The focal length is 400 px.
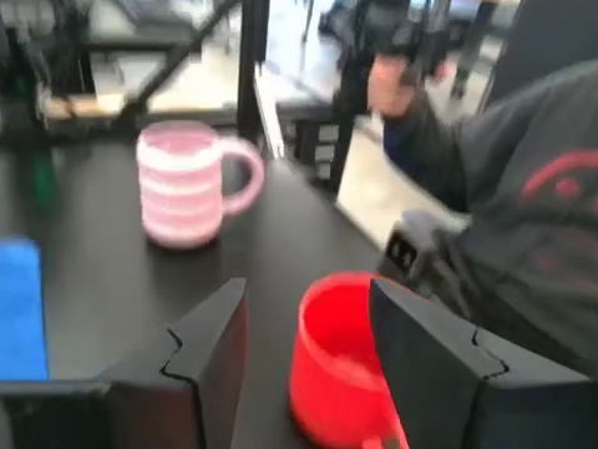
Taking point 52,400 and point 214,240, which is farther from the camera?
point 214,240

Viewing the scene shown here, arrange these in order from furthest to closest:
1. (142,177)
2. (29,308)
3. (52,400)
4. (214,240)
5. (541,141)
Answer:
(541,141)
(214,240)
(142,177)
(29,308)
(52,400)

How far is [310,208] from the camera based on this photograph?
0.54 meters

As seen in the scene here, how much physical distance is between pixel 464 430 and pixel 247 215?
449 mm

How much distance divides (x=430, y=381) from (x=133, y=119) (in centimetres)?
67.5

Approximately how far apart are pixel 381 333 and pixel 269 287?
0.31 m

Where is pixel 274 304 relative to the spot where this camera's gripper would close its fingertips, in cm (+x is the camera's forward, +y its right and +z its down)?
(27.3, -2.7, 5.6)

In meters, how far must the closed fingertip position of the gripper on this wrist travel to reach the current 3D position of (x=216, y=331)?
0.04

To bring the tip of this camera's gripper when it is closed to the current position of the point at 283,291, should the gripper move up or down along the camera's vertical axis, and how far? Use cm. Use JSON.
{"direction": "down", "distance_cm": 4.6}

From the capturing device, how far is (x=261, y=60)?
0.69m

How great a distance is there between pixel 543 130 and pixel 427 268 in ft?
1.48

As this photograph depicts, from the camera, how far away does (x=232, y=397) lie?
84 millimetres

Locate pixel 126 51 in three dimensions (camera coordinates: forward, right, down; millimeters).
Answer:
(983, -433, -433)

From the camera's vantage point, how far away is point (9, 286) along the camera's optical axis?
1.120 feet

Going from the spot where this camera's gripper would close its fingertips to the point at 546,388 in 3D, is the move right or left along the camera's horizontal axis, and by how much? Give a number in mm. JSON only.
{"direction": "right", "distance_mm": 26}

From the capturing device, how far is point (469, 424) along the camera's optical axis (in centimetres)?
6.4

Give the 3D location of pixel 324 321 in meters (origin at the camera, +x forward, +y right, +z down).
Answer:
(0.295, 0.018, 0.070)

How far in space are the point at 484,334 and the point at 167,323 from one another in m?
0.32

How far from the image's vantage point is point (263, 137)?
71.4 cm

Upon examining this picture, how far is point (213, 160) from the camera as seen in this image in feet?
1.30

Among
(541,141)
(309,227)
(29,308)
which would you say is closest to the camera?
(29,308)

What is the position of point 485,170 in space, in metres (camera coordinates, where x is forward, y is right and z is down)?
(0.807, 0.361, -0.105)

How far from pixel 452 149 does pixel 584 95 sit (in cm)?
22.9

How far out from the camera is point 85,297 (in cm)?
35.4

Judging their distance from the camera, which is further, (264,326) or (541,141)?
(541,141)

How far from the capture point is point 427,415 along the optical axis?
0.08 meters

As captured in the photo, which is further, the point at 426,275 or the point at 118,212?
the point at 118,212
